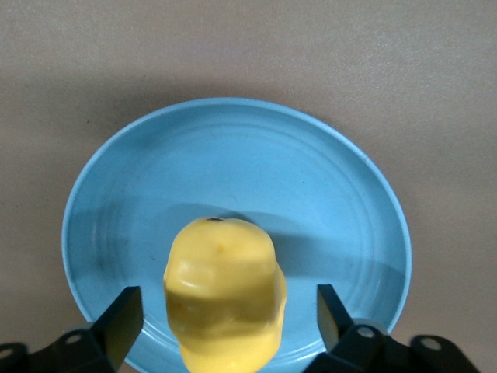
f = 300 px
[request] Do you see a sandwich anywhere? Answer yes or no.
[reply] no
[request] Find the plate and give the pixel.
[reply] [311, 178]
